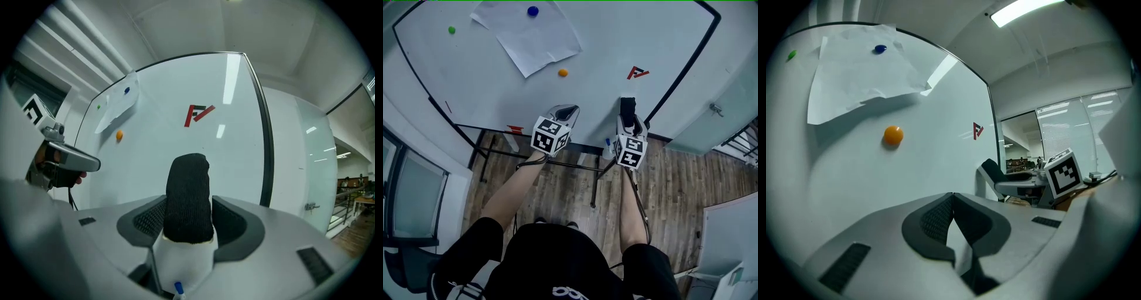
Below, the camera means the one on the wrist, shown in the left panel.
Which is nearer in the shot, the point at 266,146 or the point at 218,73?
the point at 266,146

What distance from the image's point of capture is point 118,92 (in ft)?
1.04

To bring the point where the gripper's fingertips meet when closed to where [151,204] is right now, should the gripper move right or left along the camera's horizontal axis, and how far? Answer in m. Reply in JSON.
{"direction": "left", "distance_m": 0.030}

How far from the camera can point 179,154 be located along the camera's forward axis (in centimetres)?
17.0

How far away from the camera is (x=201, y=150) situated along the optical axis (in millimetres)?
161

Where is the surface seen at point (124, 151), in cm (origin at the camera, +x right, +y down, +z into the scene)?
(-17.6, 0.1, 21.2)

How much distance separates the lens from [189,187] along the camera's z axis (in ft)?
0.34

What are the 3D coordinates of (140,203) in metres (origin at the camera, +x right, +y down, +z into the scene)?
(-0.047, 0.052, 0.074)

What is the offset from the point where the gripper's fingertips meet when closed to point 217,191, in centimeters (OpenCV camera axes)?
(5.5, 1.6, 3.1)

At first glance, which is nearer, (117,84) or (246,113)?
(246,113)

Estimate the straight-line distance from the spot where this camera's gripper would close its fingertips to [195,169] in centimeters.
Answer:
3.4

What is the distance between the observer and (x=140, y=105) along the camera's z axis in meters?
0.24

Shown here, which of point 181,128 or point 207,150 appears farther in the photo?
point 181,128

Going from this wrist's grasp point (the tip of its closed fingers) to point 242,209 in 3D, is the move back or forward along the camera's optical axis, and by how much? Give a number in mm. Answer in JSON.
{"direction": "back", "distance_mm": 47}

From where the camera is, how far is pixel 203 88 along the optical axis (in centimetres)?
19.6

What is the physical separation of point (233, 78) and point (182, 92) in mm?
144

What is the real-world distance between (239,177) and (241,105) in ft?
0.49

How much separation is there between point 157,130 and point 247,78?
0.28 m

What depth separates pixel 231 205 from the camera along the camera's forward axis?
0.07m

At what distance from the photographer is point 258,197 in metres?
0.12

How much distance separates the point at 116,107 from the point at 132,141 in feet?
0.71

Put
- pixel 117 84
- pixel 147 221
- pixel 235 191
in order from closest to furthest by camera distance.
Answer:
pixel 147 221 < pixel 235 191 < pixel 117 84

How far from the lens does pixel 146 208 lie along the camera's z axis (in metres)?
0.07

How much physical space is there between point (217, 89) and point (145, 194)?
0.966ft

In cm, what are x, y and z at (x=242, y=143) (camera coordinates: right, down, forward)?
(9.8, -1.3, 14.5)

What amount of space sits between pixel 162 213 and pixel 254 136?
0.626 feet

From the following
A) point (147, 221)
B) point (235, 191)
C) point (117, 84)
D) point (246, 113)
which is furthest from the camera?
point (117, 84)
